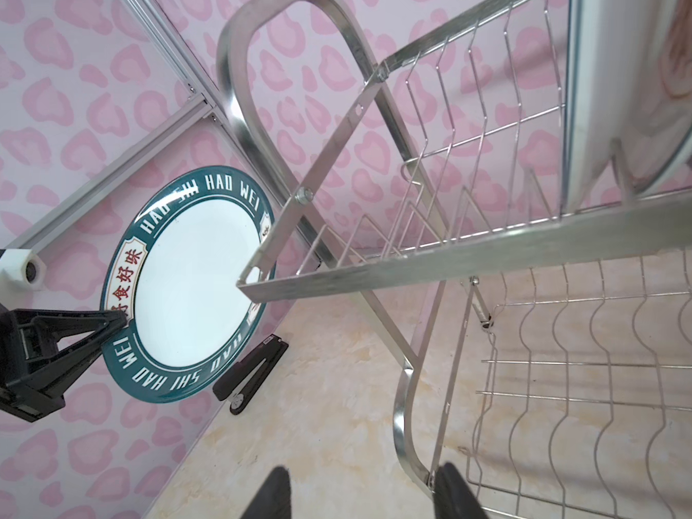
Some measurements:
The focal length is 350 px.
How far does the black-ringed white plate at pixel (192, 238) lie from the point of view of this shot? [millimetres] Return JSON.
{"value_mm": 335}
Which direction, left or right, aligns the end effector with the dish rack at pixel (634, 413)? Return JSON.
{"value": "right"}
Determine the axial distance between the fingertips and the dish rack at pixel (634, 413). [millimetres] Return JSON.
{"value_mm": 179}
